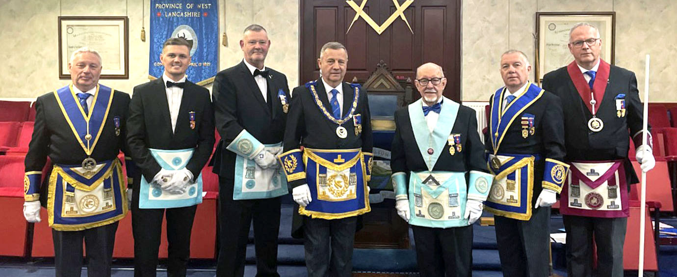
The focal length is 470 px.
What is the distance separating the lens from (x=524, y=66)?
95.5 inches

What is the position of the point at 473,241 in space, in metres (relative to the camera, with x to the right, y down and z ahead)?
(1.06, 0.81, 3.69)

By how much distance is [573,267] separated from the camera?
2457 mm

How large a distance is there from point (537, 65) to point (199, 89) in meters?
2.54

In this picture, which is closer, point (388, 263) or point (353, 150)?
point (353, 150)

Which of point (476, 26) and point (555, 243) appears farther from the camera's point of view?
point (476, 26)

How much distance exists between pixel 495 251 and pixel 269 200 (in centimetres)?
197

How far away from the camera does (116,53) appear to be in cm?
679

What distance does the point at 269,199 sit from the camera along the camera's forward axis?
2686mm

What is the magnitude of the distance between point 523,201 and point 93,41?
257 inches

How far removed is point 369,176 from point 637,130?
4.71 ft

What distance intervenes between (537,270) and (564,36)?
16.8ft

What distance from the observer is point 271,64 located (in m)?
6.73

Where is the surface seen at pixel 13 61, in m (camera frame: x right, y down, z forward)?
(-4.81, -1.14, 6.95)

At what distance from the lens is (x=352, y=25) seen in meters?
6.65

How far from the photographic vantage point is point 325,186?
7.89 ft

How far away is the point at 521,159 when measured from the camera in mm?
2381

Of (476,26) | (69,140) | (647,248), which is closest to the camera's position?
(69,140)

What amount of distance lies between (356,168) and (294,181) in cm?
34

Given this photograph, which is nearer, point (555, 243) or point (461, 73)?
point (555, 243)

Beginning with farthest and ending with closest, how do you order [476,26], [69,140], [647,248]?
[476,26] > [647,248] > [69,140]

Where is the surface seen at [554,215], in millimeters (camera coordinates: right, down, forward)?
(2143, 763, 4664)

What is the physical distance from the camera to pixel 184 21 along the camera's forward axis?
6.68 m
